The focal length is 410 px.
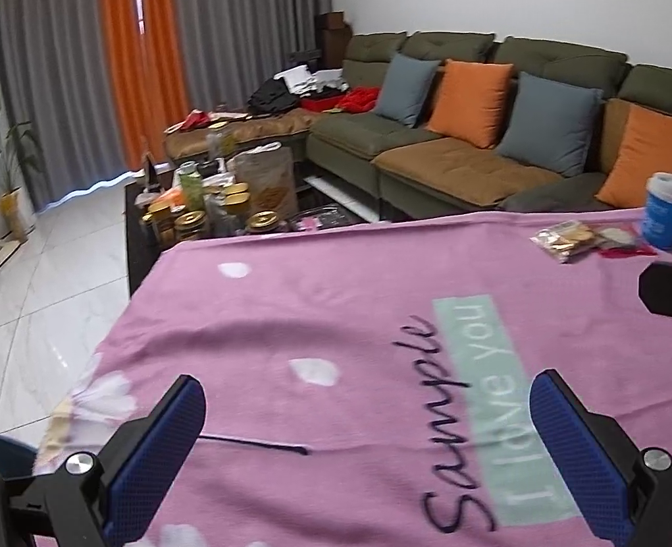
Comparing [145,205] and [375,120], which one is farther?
[375,120]

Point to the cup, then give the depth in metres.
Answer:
(665, 213), 0.318 metres

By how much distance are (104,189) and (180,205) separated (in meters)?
2.477

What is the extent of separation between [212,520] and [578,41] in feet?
6.782

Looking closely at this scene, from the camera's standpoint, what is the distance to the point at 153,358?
0.283 metres

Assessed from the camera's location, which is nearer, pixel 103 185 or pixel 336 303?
pixel 336 303

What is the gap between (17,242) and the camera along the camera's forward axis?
230.1 cm

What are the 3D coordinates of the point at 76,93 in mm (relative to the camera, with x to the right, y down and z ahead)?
(-2183, -1450, 2594)

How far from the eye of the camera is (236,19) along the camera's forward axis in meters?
2.893

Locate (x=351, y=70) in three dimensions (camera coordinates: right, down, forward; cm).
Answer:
(9.3, -148.4, 270.3)

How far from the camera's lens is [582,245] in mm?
349

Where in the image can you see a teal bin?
(4,455)

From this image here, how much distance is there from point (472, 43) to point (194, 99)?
2.370 m

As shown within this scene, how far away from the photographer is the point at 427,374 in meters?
0.255

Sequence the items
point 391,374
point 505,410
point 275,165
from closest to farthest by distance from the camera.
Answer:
point 505,410, point 391,374, point 275,165

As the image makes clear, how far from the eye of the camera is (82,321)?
1.517 m

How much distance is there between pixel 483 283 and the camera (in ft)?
1.092

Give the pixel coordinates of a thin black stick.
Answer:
[256, 443]

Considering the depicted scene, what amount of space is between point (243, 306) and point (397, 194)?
55.84 inches

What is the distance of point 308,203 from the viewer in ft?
3.953
